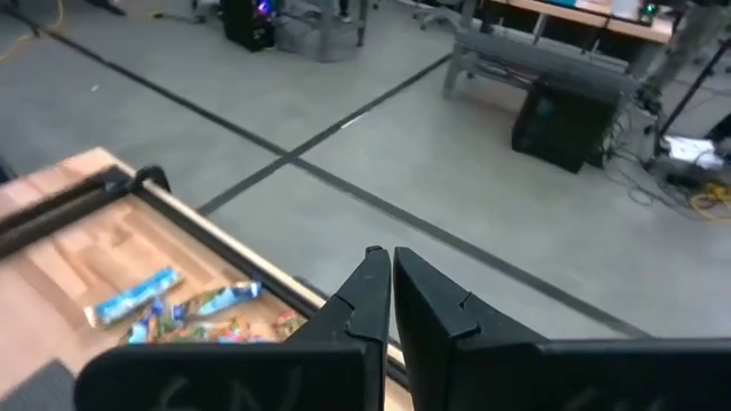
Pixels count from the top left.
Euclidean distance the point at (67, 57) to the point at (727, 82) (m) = 5.72
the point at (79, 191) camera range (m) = 0.69
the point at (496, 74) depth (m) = 2.78
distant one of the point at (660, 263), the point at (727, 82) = point at (727, 82)
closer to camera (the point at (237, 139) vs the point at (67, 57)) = point at (237, 139)
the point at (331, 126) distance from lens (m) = 2.62
